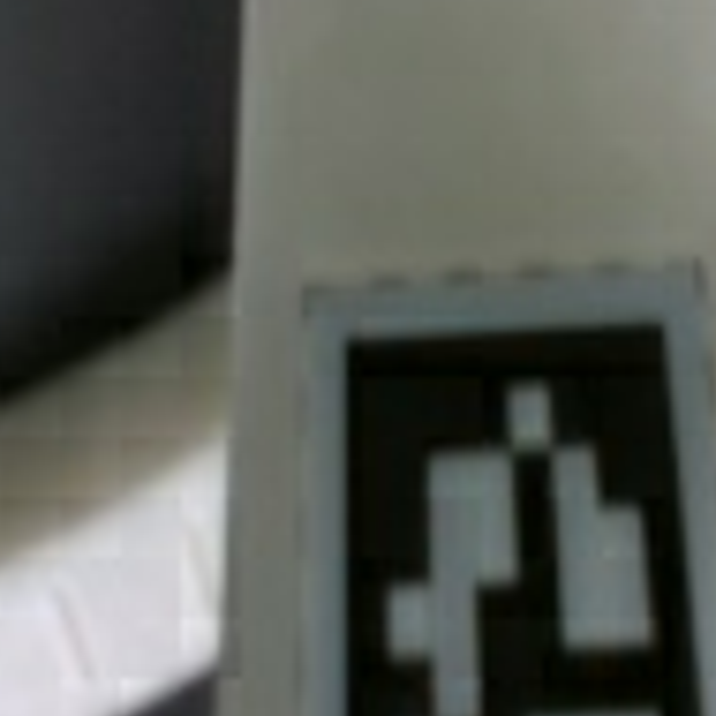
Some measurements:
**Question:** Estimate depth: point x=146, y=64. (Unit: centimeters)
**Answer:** Looks like 19.0 cm.

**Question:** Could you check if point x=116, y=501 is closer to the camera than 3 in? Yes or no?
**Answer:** No.

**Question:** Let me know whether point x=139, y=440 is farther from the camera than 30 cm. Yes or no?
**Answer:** No.

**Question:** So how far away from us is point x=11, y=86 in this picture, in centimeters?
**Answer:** That's 19.0 cm.

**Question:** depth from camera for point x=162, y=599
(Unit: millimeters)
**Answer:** It's 181 mm away.

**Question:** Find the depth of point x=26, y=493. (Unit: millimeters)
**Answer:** I'd estimate 189 mm.

